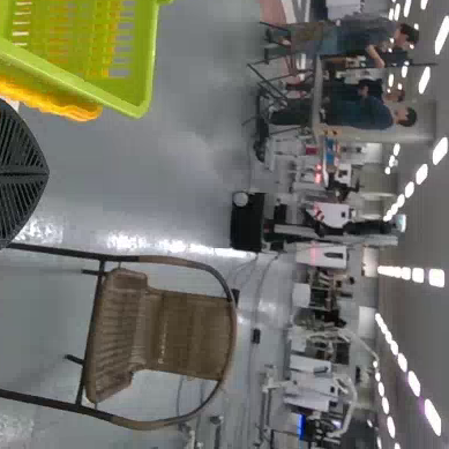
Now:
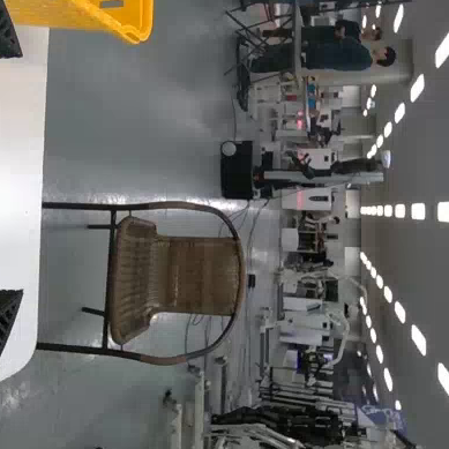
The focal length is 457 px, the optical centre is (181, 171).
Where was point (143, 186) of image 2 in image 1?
[146, 232]
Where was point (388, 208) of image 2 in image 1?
[406, 270]
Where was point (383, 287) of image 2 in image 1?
[398, 355]
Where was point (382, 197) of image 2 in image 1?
[401, 258]
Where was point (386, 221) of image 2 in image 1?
[403, 283]
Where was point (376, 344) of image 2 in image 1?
[388, 415]
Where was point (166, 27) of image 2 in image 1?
[184, 76]
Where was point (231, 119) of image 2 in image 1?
[246, 169]
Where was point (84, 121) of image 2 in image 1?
[89, 165]
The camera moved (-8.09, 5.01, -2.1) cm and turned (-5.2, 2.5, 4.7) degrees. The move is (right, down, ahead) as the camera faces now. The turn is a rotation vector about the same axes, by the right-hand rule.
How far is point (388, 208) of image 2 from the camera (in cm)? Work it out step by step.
In image 1: (406, 270)
Lens distortion: small
Corrected for the turn = (406, 270) rotated by (5.2, -2.5, -4.7) degrees = (384, 209)
Parallax in x = 384 - 388 = -4 px, too small to triangulate
Depth by eye ≈ 872.5 cm
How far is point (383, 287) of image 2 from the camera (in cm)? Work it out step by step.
In image 1: (398, 355)
Lens distortion: small
Corrected for the turn = (398, 355) rotated by (5.2, -2.5, -4.7) degrees = (380, 289)
Parallax in x = 380 - 383 = -3 px, too small to triangulate
Depth by eye ≈ 808.7 cm
